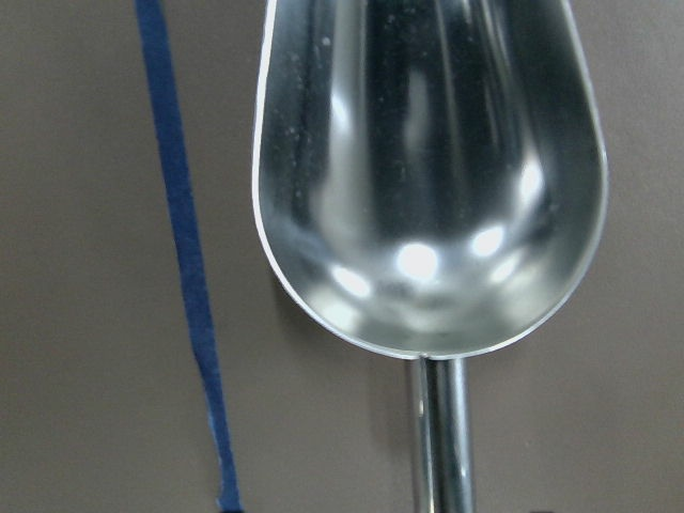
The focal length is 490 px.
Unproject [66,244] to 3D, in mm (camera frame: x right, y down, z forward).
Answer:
(-104, -4, 186)

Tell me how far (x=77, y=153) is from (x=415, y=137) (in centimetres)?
12.2

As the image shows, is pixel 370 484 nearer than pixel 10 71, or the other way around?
pixel 10 71

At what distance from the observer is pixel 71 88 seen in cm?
17.5

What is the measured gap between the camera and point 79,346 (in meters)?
0.193

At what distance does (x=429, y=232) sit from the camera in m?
0.175

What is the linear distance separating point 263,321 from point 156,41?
10.7 cm

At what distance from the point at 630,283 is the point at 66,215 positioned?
0.212 meters

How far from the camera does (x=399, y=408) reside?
0.195 metres

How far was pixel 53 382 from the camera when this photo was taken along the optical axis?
0.196 metres

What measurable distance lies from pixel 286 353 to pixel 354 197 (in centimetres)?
6.6

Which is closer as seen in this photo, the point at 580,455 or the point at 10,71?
the point at 10,71

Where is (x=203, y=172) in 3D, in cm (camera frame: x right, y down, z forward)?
(-5.1, -3.0, 18.0)

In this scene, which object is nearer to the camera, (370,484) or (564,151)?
(564,151)

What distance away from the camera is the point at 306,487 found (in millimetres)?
202

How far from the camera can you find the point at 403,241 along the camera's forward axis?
0.576ft

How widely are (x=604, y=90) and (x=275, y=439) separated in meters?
0.180

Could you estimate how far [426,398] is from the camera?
0.192 meters

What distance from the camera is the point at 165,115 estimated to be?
17.6 centimetres

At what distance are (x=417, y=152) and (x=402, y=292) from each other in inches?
1.95

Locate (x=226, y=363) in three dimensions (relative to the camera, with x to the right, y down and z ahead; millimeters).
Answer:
(-46, 43, 193)
